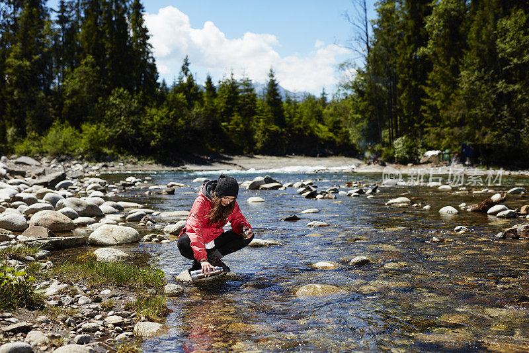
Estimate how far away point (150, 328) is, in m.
3.631
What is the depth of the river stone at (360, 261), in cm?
603.9
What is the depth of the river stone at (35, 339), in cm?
306.2
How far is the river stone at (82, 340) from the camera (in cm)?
324.4
